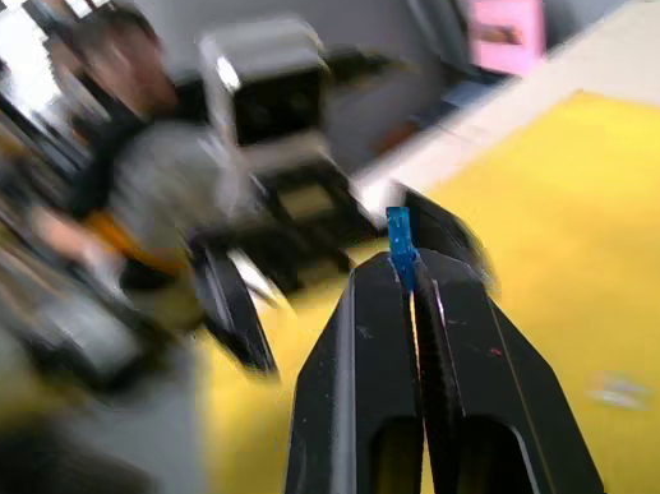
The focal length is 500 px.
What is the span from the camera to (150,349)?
1.236ft

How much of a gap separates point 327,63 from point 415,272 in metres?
0.132

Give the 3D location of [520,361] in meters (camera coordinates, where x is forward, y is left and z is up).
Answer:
(0.064, -0.025, -0.015)

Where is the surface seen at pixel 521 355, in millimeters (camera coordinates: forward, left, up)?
(65, -25, -14)

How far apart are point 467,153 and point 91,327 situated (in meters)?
0.439

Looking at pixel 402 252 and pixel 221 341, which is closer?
pixel 402 252

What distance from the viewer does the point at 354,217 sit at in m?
0.208

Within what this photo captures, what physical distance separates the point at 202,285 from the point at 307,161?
7.3cm

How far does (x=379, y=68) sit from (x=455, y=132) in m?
0.472

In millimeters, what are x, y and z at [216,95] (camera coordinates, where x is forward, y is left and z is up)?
(189, 43, 57)

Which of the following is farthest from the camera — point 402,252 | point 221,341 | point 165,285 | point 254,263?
point 165,285

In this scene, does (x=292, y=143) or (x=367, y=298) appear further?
(x=292, y=143)

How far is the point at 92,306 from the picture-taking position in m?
0.379

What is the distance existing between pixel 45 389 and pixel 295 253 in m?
0.242

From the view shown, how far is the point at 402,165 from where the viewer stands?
654 millimetres

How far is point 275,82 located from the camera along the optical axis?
182mm

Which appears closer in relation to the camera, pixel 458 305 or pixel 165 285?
pixel 458 305

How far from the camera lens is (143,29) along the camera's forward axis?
3.039 ft

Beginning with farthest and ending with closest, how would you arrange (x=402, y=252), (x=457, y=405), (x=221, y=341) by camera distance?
(x=221, y=341) → (x=402, y=252) → (x=457, y=405)

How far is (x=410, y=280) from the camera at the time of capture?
0.281ft

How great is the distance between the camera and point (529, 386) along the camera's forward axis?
0.203ft

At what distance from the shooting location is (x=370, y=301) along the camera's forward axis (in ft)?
0.243
